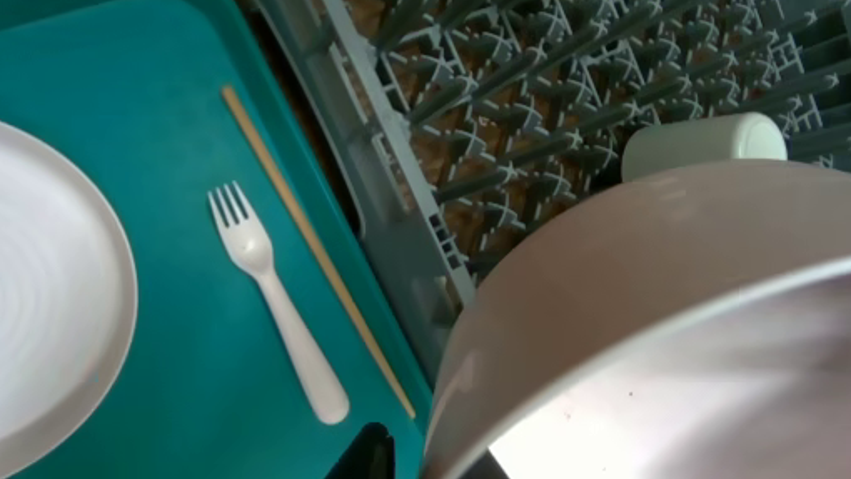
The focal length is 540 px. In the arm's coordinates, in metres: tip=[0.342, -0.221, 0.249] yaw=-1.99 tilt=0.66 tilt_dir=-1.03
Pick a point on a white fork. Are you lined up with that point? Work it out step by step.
White fork: pixel (242, 231)
Where the gripper would land if lowered vertically: (247, 339)
Error right in the picture ≈ -0.006 m
Error up in the picture ≈ 0.064 m
Picture right, in the arm's axes = (cos(yaw), sin(yaw)) = (cos(-1.99), sin(-1.99)) = (-0.407, -0.913)
Picture up, in the arm's axes = (-sin(yaw), cos(yaw)) = (0.913, -0.407)
Move = error right · picture right + error up · picture up = -0.006 · (-0.407, -0.913) + 0.064 · (0.913, -0.407) = (0.061, -0.021) m
Target = tip + move = (0.342, -0.221) + (0.061, -0.021) = (0.403, -0.242) m
Length of the move = √(0.061² + (-0.021)²) = 0.065 m
Lined up (within 0.02 m)? 0.065 ≥ 0.02, so no
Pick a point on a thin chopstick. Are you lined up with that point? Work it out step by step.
Thin chopstick: pixel (236, 105)
Where the gripper would land if lowered vertically: (247, 339)
Error right in the picture ≈ -0.012 m
Error up in the picture ≈ 0.140 m
Picture right, in the arm's axes = (cos(yaw), sin(yaw)) = (cos(-1.99), sin(-1.99)) = (-0.407, -0.913)
Picture up, in the arm's axes = (-sin(yaw), cos(yaw)) = (0.913, -0.407)
Move = error right · picture right + error up · picture up = -0.012 · (-0.407, -0.913) + 0.140 · (0.913, -0.407) = (0.133, -0.046) m
Target = tip + move = (0.342, -0.221) + (0.133, -0.046) = (0.475, -0.267) m
Length of the move = √(0.133² + (-0.046)²) = 0.141 m
Lined up (within 0.02 m)? 0.141 ≥ 0.02, so no
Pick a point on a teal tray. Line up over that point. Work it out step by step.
Teal tray: pixel (90, 54)
Where the gripper would land if lowered vertically: (247, 339)
Error right in the picture ≈ -0.090 m
Error up in the picture ≈ 0.160 m
Picture right, in the arm's axes = (cos(yaw), sin(yaw)) = (cos(-1.99), sin(-1.99)) = (-0.407, -0.913)
Picture up, in the arm's axes = (-sin(yaw), cos(yaw)) = (0.913, -0.407)
Move = error right · picture right + error up · picture up = -0.090 · (-0.407, -0.913) + 0.160 · (0.913, -0.407) = (0.183, 0.017) m
Target = tip + move = (0.342, -0.221) + (0.183, 0.017) = (0.525, -0.204) m
Length of the move = √(0.183² + 0.017²) = 0.184 m
Lined up before the move (within 0.02 m)? 0.184 ≥ 0.02, so no
